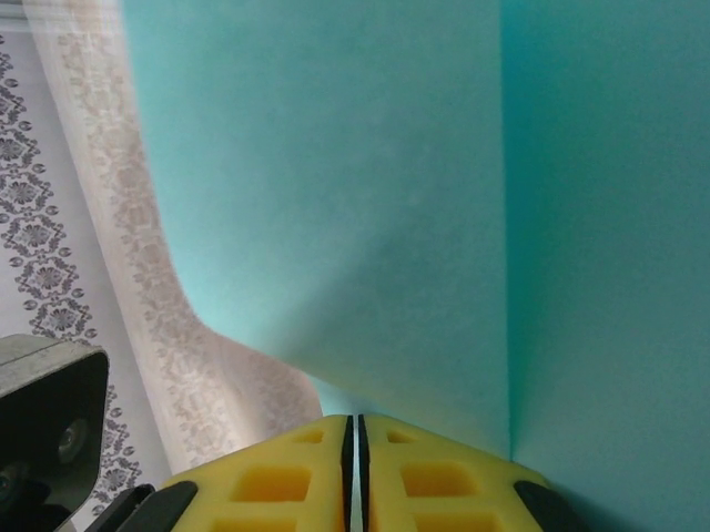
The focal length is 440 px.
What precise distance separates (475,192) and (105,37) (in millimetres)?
237

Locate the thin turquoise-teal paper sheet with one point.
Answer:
(334,166)

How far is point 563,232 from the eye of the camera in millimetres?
64

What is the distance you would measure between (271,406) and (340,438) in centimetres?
9.0

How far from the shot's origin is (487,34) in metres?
0.067

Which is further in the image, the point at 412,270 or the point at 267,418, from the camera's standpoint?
the point at 267,418

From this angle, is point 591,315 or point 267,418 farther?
point 267,418

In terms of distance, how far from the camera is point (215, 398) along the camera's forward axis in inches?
9.41

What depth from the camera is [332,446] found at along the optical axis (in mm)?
75

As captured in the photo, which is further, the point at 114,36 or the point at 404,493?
the point at 114,36

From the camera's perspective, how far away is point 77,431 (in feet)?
0.343

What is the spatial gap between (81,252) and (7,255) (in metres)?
0.083

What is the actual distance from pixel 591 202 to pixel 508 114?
1.9 cm

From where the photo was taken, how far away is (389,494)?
0.060 m

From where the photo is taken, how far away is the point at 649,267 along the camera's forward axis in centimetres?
5.5

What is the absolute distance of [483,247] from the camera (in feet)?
0.248

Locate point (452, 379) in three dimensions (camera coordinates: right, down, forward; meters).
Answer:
(0.019, 0.021, 0.084)

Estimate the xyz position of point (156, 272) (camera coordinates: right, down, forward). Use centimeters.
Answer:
(-12.7, 0.1, 27.8)
